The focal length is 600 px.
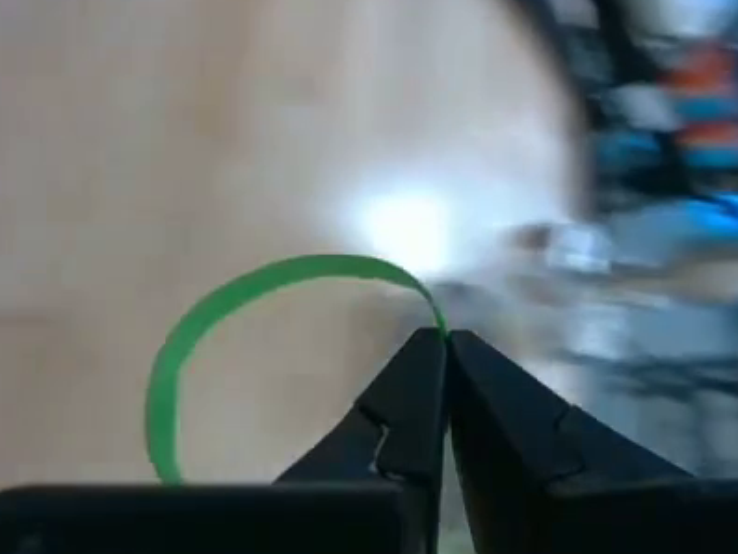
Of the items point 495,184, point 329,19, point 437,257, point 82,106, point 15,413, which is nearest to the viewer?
point 15,413

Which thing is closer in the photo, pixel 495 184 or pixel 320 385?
pixel 320 385

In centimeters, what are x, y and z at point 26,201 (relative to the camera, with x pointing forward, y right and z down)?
(19.0, -10.5, -2.3)

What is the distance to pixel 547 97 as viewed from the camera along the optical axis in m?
0.627

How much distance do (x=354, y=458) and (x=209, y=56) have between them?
0.772ft

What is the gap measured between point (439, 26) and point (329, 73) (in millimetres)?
159

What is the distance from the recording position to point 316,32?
1.055ft

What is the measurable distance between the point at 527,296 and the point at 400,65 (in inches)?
8.47

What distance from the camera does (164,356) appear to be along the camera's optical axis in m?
0.221

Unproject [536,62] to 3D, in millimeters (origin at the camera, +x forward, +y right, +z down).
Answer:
(615, 175, -224)

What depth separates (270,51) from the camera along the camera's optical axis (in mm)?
290

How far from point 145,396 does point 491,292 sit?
29.0 cm

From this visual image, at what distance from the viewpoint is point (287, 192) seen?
285mm

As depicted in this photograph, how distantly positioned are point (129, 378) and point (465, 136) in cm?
32.0

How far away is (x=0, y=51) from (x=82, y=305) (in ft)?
0.271

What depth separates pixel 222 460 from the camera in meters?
0.235

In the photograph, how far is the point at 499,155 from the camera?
0.496 metres

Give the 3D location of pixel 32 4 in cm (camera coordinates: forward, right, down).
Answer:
(20.0, -11.0, -8.9)

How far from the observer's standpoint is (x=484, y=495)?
8.0 centimetres

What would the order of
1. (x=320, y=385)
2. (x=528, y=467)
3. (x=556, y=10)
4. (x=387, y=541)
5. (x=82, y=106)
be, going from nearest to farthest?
1. (x=387, y=541)
2. (x=528, y=467)
3. (x=82, y=106)
4. (x=320, y=385)
5. (x=556, y=10)

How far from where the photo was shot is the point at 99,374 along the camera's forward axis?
0.659 ft

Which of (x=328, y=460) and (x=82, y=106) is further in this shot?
(x=82, y=106)

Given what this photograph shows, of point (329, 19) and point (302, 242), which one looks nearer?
point (302, 242)
